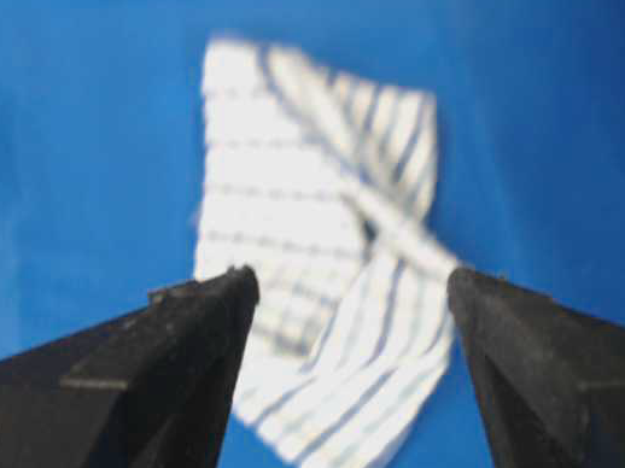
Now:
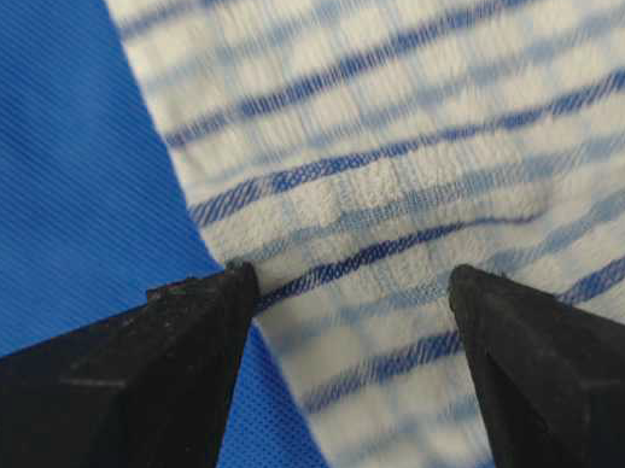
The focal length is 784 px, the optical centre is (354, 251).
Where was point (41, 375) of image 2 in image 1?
on the gripper
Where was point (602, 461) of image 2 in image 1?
on the gripper
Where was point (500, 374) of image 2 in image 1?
on the gripper
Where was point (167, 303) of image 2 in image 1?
on the gripper
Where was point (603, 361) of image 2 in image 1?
on the gripper
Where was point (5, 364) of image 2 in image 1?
on the gripper
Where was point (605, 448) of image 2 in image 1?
on the gripper
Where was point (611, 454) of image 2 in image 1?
on the gripper
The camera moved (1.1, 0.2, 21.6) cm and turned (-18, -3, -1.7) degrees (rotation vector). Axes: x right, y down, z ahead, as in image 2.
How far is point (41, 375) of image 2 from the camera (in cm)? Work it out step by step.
Match in image 1: it moves with the camera, so can't triangulate
Depth ≈ 9.1 cm
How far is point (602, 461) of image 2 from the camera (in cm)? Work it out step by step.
Match in image 1: it moves with the camera, so can't triangulate
Depth ≈ 8.2 cm
